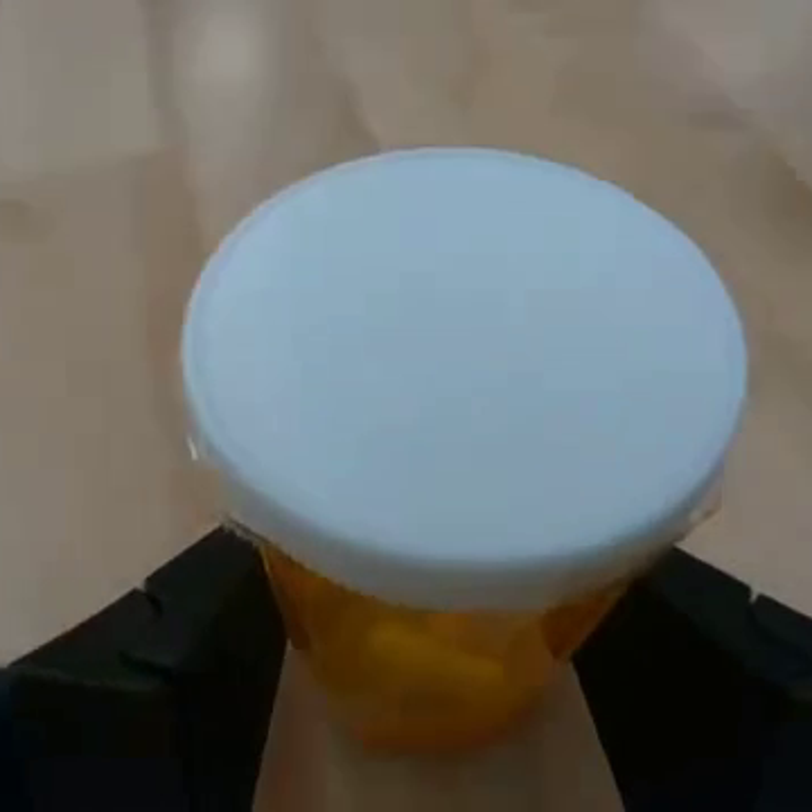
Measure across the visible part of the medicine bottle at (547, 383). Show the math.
Actual size ≈ 4.7 cm
Edge pixels: (249, 533), (727, 294)
Size in the image = √((727 − 249)² + (533 − 294)²) = 534 px
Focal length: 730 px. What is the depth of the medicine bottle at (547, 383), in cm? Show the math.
Depth = focal length × actual size ÷ size in the image = 730 × 4.7 ÷ 534 = 6.4 cm
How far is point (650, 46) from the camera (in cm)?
21.5
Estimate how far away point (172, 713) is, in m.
0.059
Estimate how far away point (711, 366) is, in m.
0.062
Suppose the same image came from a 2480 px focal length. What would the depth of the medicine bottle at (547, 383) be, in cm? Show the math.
Depth = focal length × actual size ÷ size in the image = 2480 × 4.7 ÷ 534 = 21.8 cm
